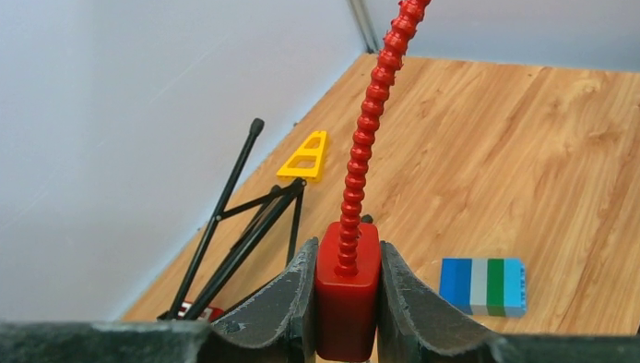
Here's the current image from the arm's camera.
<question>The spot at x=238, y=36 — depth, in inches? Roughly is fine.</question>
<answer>Depth: 31 inches.</answer>
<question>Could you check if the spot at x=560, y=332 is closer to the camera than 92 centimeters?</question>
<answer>Yep</answer>
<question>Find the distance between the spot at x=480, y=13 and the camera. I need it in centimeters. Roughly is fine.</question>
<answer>It's 79 centimeters away.</answer>
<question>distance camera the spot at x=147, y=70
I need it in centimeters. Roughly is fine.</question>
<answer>Close to 70 centimeters.</answer>
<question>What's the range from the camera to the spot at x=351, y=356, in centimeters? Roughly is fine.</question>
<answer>I'd estimate 12 centimeters.</answer>
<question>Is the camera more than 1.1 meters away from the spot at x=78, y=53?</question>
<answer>Nope</answer>
